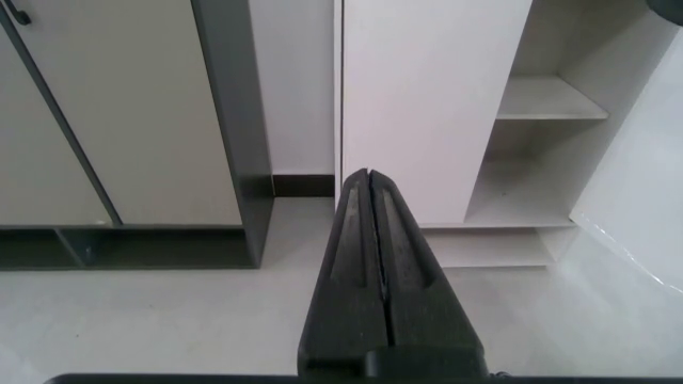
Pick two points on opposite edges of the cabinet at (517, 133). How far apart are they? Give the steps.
Actual span ≈ 50.2 cm
Edge pixels: (340, 133), (617, 133)
Apparent span = 617 - 340 = 277 px
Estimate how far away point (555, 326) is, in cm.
74.0
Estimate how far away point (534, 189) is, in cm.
82.1
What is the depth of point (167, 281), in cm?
80.4
